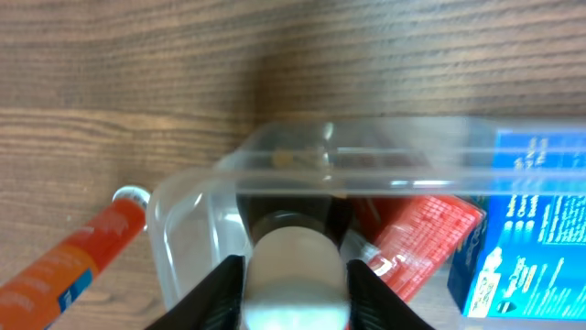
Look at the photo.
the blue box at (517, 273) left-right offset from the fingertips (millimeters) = right 121
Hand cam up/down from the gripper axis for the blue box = down
